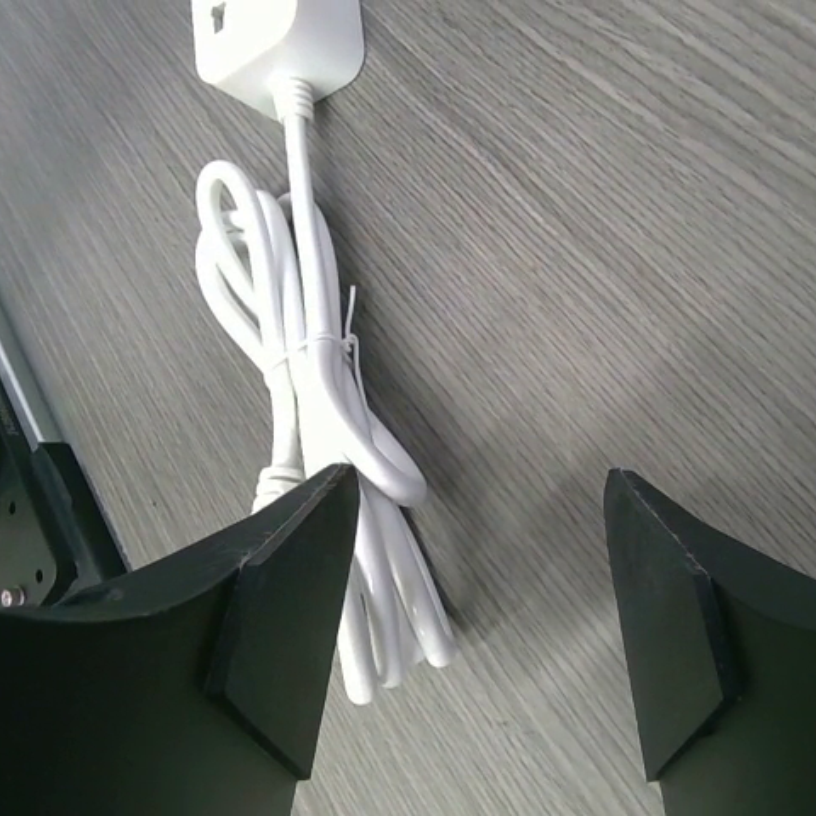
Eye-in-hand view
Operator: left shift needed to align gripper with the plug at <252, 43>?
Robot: Yes.
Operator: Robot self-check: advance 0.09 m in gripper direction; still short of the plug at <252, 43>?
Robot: Yes.
